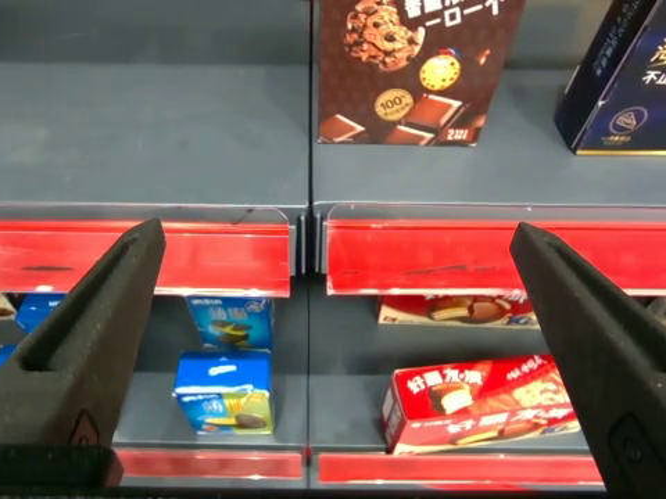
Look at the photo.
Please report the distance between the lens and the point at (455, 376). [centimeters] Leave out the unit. 51.8
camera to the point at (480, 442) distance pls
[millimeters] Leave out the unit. 568
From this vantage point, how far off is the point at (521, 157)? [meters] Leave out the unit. 0.267
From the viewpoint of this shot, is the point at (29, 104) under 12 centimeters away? no
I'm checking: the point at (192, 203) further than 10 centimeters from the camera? yes
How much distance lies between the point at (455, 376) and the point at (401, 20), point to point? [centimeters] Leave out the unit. 40.9
